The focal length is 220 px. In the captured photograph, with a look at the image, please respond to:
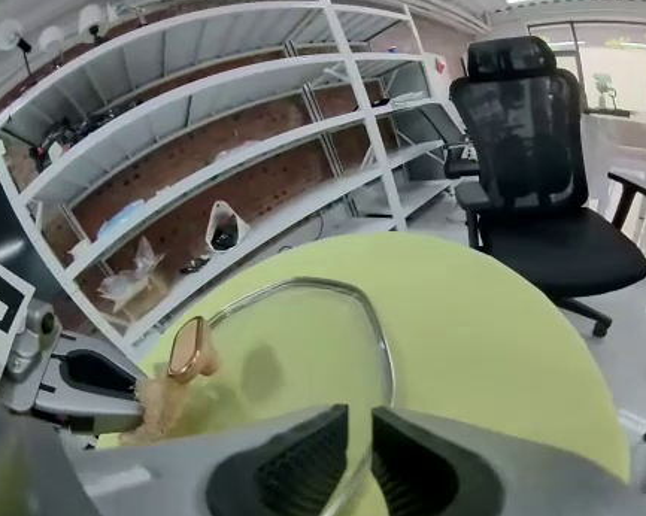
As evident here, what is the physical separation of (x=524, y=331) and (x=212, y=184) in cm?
191.6

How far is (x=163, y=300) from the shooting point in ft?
3.56

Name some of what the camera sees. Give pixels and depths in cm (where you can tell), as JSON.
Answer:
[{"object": "black office chair", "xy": [530, 146], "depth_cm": 62.2}, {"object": "knob", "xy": [185, 351], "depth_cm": 15.7}, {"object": "desk", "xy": [500, 322], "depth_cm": 13.6}, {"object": "scrubber", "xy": [158, 406]}]

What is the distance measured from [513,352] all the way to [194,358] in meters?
0.23

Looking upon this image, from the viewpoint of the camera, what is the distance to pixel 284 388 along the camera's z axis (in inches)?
6.87

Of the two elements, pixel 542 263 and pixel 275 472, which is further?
pixel 542 263

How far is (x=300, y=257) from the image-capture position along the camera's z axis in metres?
0.40

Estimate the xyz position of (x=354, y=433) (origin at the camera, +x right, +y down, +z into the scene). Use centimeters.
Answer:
(1.7, 11.2, 11.7)

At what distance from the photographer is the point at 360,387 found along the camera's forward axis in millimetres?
145

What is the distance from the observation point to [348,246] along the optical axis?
35.7cm

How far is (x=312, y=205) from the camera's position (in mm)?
1425

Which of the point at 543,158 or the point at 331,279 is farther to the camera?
the point at 543,158

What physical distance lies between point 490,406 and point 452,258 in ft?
0.55

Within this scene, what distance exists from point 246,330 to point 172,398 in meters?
0.13

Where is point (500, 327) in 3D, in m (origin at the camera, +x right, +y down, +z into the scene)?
(0.134, 0.050, 0.133)

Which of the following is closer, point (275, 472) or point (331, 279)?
point (275, 472)

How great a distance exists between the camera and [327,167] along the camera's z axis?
215.2 cm

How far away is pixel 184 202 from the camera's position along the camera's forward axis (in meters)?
1.57
